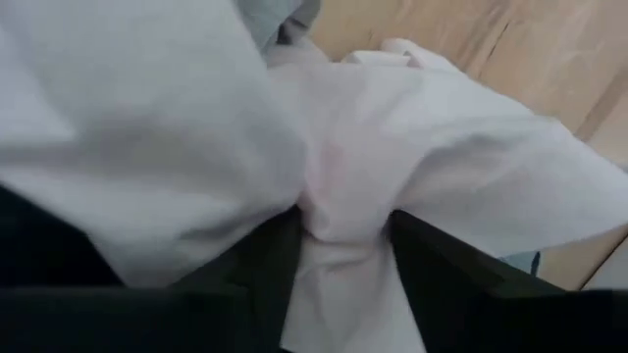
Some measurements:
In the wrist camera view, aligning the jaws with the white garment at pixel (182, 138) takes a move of 0.04 m left and 0.04 m up.
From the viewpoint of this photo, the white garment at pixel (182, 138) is 0.08 m away.
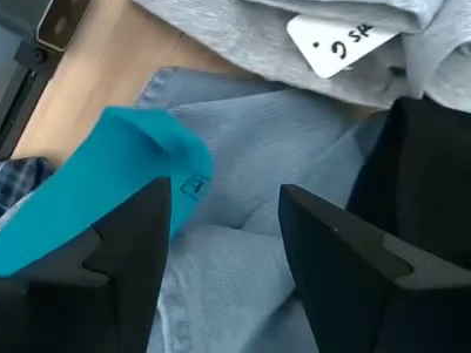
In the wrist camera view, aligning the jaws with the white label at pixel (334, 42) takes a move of 0.06 m right and 0.04 m up.
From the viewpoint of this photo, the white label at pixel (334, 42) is 0.18 m away.
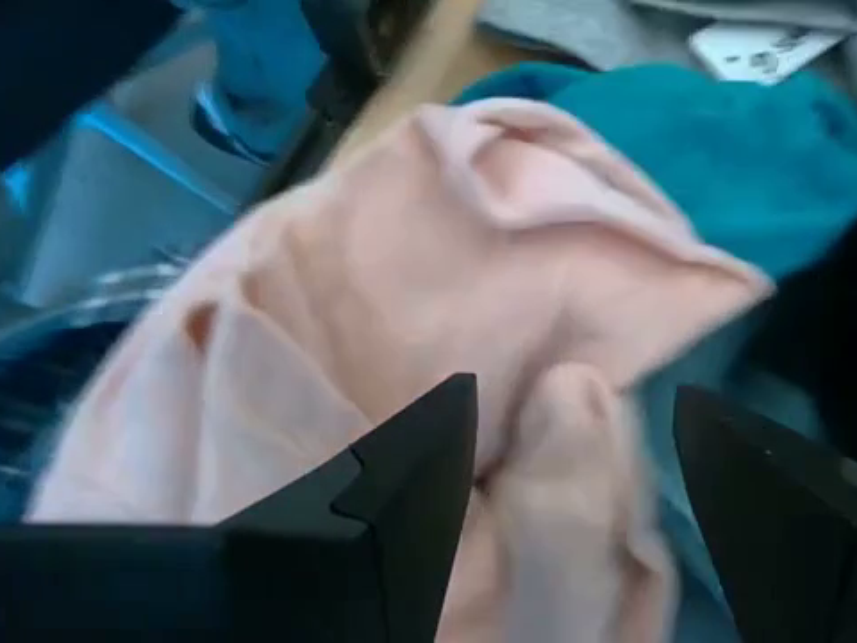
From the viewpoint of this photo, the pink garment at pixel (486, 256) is 0.12 m away.
